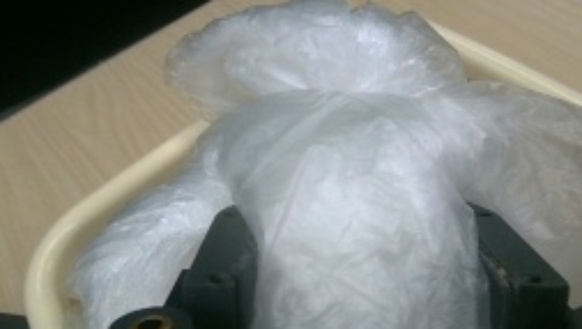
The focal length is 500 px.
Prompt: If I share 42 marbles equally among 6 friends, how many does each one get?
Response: 7 marbles each

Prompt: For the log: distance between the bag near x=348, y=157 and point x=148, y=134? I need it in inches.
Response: The Euclidean distance from the bag near x=348, y=157 to point x=148, y=134 measures 12.8 inches.

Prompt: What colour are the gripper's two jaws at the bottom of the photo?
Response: Dark grey or black

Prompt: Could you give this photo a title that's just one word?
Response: Gripped

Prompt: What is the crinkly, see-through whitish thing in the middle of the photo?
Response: A plastic bag

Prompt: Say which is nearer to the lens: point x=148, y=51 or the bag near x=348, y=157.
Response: Looking at point x=148, y=51 and the bag near x=348, y=157, what sits nearer the lens is the bag near x=348, y=157.

